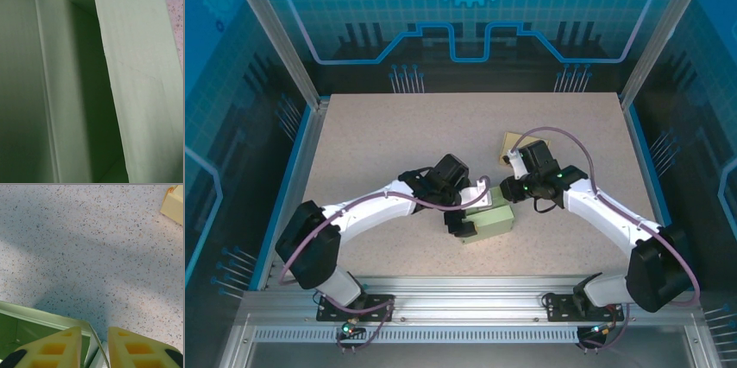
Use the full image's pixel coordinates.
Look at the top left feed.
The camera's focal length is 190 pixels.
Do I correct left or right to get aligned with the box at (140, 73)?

right

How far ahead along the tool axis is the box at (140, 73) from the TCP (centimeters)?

about 0.8 centimeters

